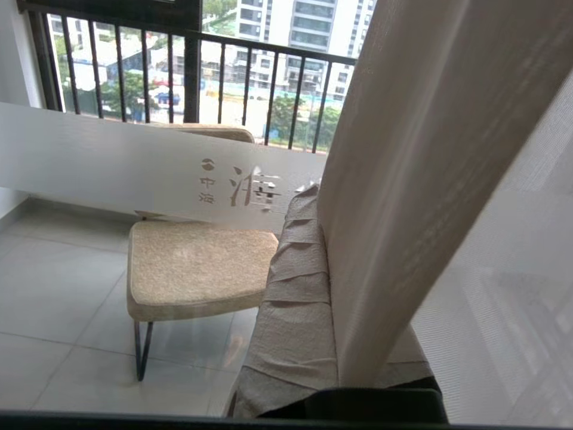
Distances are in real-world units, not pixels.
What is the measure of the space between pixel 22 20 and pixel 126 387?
167.6cm

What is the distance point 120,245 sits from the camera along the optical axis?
6.701ft

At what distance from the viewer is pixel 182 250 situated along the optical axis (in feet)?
4.97

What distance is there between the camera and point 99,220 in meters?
2.18

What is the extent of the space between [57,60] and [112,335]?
134.4 cm

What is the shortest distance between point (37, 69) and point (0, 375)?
140.4 cm

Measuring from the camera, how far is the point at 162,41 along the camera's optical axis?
1.80 metres

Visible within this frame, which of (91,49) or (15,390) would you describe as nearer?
(15,390)

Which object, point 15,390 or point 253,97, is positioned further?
point 253,97

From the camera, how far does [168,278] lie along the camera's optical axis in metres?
1.36

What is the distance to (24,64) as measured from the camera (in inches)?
72.02

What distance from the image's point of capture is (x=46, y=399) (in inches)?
53.06

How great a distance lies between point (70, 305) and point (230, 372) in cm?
77.5

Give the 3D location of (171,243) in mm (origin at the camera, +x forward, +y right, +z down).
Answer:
(1537, -451, 117)

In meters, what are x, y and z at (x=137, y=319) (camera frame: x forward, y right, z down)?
(1.268, -0.485, 0.345)

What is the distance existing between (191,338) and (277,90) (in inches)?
46.94

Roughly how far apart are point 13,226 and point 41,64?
0.85 metres

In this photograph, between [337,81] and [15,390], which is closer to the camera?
[15,390]

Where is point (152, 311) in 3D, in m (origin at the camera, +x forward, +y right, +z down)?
(1.262, -0.434, 0.316)

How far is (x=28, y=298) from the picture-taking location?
1690 millimetres

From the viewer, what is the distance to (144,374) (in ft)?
4.82
